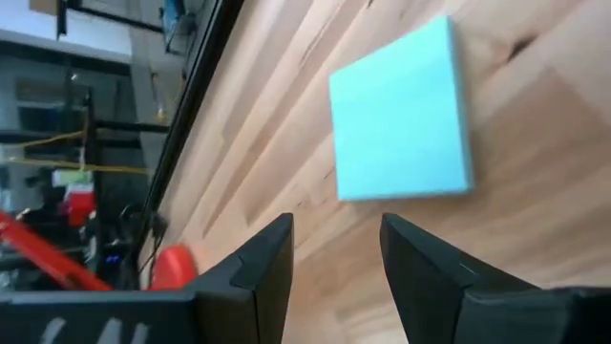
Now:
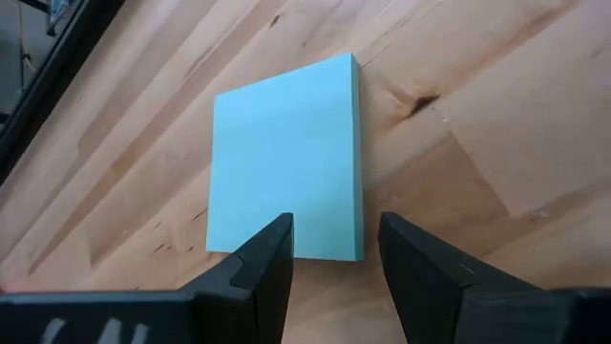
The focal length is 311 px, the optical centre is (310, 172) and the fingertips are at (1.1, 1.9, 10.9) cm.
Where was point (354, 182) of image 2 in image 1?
[459, 127]
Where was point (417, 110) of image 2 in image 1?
[515, 54]
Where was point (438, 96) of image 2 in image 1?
[535, 36]
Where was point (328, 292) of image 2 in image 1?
[450, 220]
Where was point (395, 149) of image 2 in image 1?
[497, 91]
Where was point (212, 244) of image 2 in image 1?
[342, 194]
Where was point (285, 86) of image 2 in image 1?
[391, 54]
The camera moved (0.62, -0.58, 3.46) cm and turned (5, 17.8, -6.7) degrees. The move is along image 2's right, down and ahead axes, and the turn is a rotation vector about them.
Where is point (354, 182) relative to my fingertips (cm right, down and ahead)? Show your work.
In image 1: (459, 127)
Lens distortion: small
With the camera's turn undone = (459, 127) rotated by (-5, -17.8, 6.7) degrees = (354, 168)
Disparity in y = 168 - 182 = -14 px
Pixels from centre = 168 - 172 = -4 px
Depth = (focal length * move down - pixels from centre * move ahead) / disparity = (311 * (-0.58) - (-4) * 3.46) / (-14) = (-180.38 - (-13.84)) / (-14) = -166.54 / (-14) = 11.9 cm
Right of the camera = (x - centre x) * depth / focal length = (354 - 310) * 11.9 / 311 = 1.7 cm
Down from the camera = (y - centre y) * depth / focal length = (182 - 172) * 11.9 / 311 = 0.4 cm
From the fingertips = (right, down, depth) - fingertips = (1.7, 0.4, 11.9) - (1.1, 1.9, 10.9) = (0.6, -1.5, 1.0) cm
Would closing now pinch that exact spot? maybe
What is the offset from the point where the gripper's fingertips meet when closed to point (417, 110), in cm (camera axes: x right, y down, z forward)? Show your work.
In image 1: (515, 54)
Lens distortion: small, but the point shifts too little to triangulate reliably
Depth ≈ 10.8 cm
Right of the camera = (x - centre x) * depth / focal length = (417 - 310) * 10.8 / 311 = 3.7 cm
Down from the camera = (y - centre y) * depth / focal length = (110 - 172) * 10.8 / 311 = -2.2 cm
From the fingertips = (right, down, depth) - fingertips = (3.7, -2.2, 10.8) - (1.1, 1.9, 10.9) = (2.6, -4.1, -0.1) cm
Would closing now pinch that exact spot? no
